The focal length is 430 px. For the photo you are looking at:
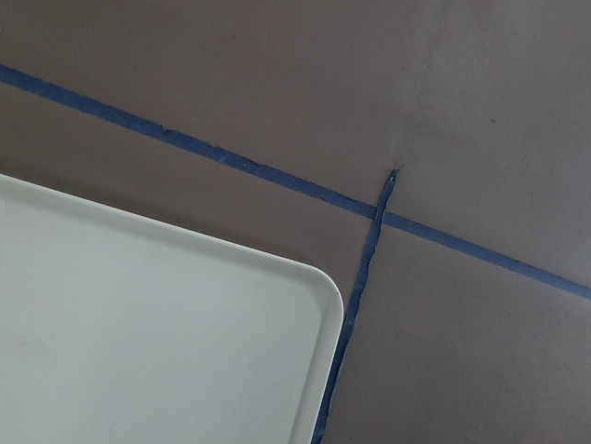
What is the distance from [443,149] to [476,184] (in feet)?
0.140

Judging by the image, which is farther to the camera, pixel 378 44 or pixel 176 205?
pixel 378 44

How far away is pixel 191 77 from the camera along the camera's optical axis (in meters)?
0.292

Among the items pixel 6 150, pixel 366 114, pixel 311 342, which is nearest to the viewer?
pixel 6 150

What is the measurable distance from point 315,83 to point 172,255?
6.30 inches

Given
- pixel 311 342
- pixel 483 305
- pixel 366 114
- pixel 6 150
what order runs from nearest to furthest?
pixel 6 150
pixel 311 342
pixel 366 114
pixel 483 305

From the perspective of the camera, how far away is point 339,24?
1.069ft

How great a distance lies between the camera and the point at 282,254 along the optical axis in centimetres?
30.7

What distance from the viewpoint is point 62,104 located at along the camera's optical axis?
26.8 cm

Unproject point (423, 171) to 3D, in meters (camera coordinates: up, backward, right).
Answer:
(0.040, -0.345, 0.102)

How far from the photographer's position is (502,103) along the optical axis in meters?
0.370

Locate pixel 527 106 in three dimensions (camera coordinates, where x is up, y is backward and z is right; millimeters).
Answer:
(101, -378, 202)

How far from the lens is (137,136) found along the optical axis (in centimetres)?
28.0

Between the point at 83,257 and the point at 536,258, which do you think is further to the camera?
the point at 536,258

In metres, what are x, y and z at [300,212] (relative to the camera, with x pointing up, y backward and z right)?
(0.007, -0.312, 0.003)

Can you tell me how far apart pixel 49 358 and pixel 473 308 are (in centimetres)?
30.9

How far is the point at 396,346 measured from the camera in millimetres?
333

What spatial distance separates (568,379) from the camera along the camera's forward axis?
1.259ft

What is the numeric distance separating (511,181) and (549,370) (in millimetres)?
170

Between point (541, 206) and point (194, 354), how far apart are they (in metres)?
0.314

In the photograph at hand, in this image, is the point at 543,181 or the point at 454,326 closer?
the point at 454,326

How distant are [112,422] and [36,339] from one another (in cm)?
6.9

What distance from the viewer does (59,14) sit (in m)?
0.269
